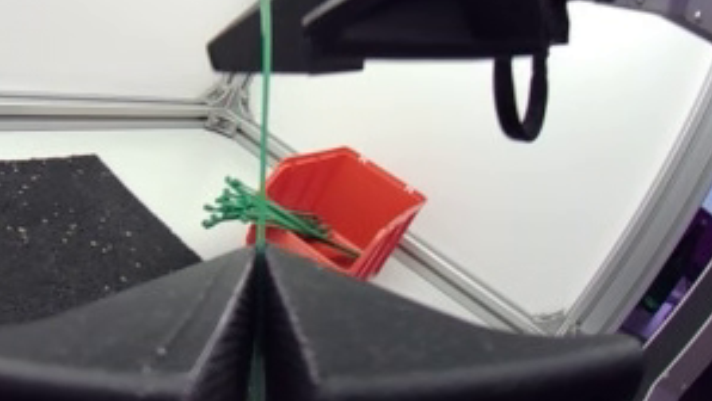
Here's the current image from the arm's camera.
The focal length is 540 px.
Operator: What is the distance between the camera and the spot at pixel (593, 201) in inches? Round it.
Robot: Roughly 30 inches
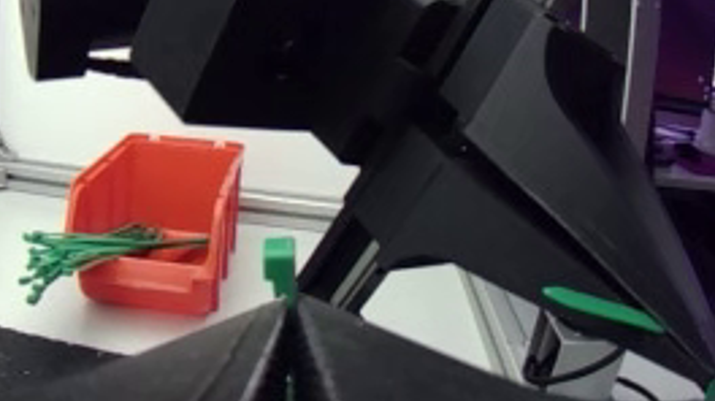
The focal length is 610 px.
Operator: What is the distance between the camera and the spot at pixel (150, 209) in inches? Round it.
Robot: Roughly 28 inches
